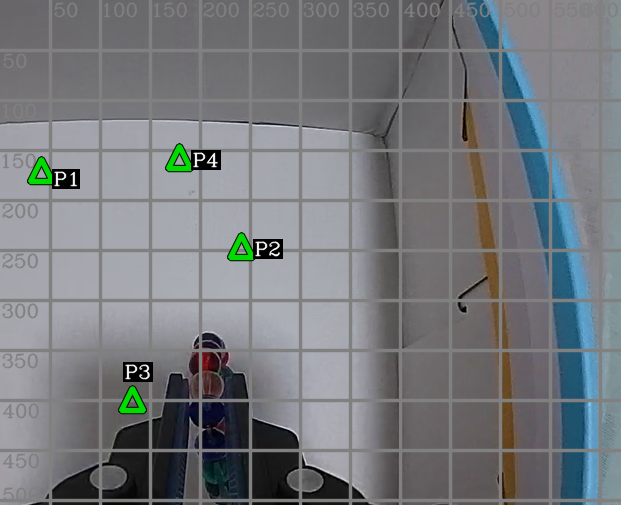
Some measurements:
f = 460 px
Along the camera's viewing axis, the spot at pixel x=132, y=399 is 6.8 in out.
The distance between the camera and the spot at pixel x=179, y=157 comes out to 8.6 in.
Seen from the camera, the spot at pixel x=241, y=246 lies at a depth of 8.1 in.
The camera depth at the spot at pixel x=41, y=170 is 8.0 in.
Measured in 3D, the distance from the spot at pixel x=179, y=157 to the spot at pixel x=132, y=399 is 4.7 in.
